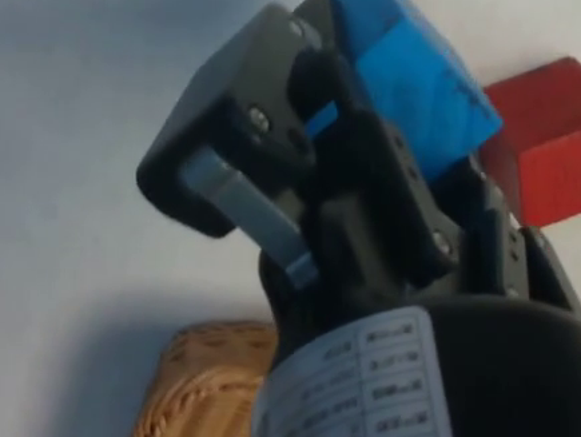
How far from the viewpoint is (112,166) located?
35.1cm

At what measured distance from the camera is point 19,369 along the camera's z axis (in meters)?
0.419

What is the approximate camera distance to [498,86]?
36.7 centimetres

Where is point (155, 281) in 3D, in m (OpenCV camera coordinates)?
(-0.067, 0.031, 0.402)

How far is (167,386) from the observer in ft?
1.206

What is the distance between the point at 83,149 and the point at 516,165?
0.598 feet

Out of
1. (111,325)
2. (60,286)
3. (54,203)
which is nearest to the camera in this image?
(54,203)

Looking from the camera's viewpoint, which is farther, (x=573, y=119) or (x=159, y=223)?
(x=159, y=223)

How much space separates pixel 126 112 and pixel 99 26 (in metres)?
0.041

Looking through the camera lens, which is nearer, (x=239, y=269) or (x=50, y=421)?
(x=239, y=269)

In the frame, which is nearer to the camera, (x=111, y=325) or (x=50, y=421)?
(x=111, y=325)

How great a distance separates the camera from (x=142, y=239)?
0.382 m

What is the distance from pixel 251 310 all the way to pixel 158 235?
7.6 cm

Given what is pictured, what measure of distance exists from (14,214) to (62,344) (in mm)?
88

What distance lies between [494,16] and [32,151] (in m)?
0.203

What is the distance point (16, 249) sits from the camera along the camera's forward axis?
36.8cm

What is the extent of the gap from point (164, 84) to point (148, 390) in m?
0.163

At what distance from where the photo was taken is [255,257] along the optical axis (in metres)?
0.407

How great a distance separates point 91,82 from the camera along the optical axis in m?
0.323

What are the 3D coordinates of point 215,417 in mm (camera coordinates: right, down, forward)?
(-42, 113, 463)

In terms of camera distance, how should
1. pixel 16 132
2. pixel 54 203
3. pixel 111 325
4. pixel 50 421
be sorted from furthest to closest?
1. pixel 50 421
2. pixel 111 325
3. pixel 54 203
4. pixel 16 132

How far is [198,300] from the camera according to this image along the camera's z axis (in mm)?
417

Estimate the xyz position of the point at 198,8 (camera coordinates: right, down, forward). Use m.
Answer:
(-0.036, -0.081, 0.313)
